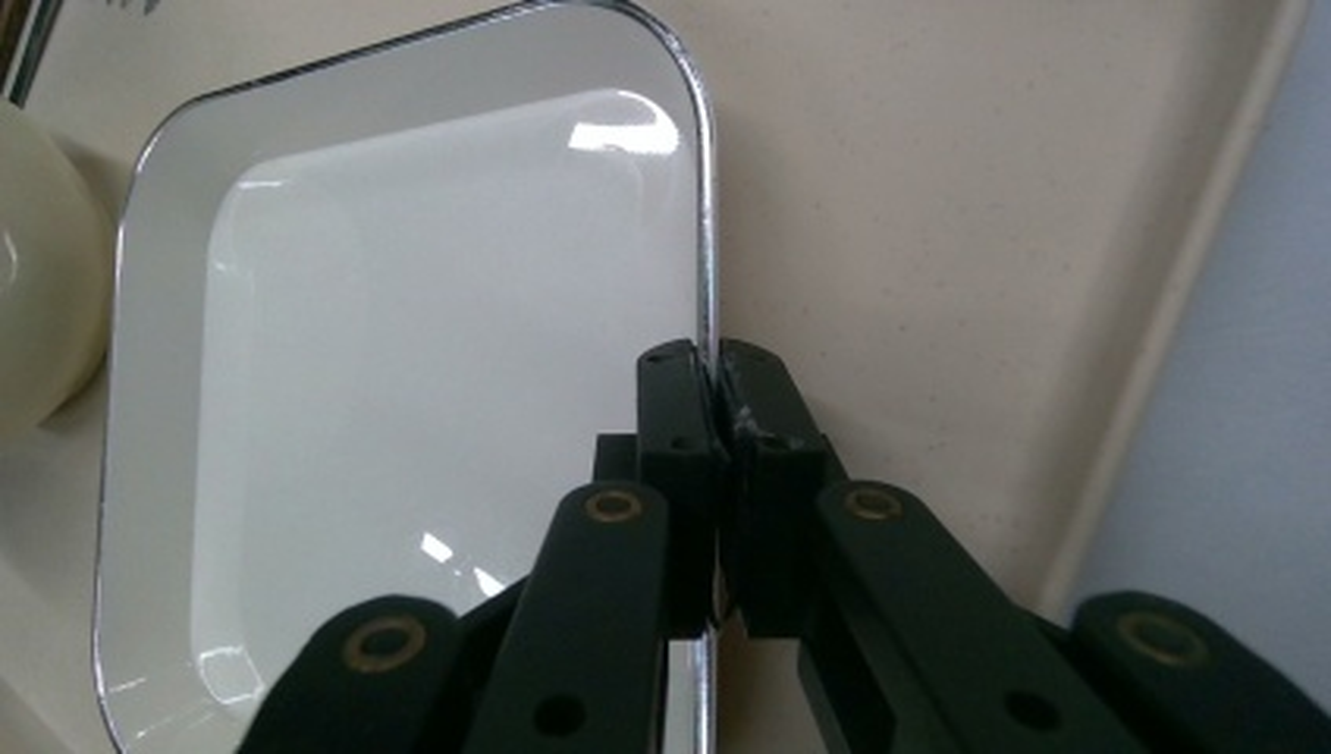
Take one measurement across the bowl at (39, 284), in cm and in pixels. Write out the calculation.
Real size ~ 7.0 cm
Edges: (56, 142), (56, 409)
Size in pixels = 409 - 142 = 267 px
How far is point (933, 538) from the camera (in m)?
0.07
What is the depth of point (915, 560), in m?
0.07
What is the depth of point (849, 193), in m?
0.11
